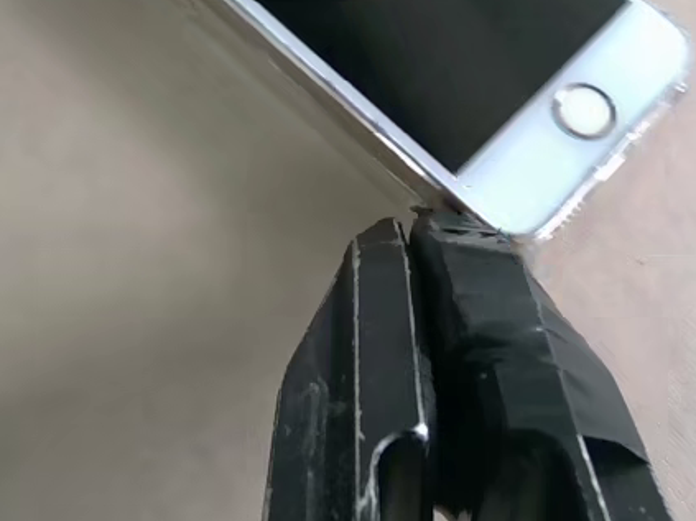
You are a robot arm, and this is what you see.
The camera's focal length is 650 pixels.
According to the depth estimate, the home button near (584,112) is 105 millimetres from the camera.
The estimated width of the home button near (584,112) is 10 millimetres.
